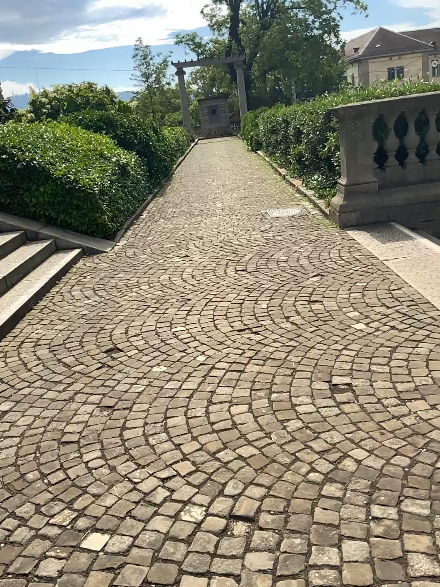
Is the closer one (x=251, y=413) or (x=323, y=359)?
(x=251, y=413)

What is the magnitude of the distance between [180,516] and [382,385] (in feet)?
4.47

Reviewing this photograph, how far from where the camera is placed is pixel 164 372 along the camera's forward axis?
3.42m

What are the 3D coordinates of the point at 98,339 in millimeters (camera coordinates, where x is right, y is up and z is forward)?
(-933, -351, 4178)

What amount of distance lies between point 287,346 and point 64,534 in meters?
1.87

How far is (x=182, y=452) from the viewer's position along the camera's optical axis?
8.34 ft

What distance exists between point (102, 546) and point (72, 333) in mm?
2552

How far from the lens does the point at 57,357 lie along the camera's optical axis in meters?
3.93

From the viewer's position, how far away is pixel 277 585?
1745mm

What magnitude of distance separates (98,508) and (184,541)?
45 centimetres

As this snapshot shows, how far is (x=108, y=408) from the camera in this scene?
306cm

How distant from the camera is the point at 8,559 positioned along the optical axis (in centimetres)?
204

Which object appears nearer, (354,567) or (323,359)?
(354,567)

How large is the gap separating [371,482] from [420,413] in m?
0.60

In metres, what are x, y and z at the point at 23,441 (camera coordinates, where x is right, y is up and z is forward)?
(-1.02, -0.77, 2.85)

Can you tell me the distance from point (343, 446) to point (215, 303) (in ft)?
7.58

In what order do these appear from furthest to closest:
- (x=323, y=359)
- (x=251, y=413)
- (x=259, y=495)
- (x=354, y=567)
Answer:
(x=323, y=359) → (x=251, y=413) → (x=259, y=495) → (x=354, y=567)

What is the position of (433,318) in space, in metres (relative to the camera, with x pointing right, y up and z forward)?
(1.45, -0.17, 3.69)

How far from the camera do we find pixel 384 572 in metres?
1.74

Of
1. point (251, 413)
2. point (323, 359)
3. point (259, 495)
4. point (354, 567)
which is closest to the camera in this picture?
point (354, 567)

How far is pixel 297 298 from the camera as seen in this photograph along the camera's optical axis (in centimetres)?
443

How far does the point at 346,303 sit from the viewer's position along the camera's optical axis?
13.8 feet
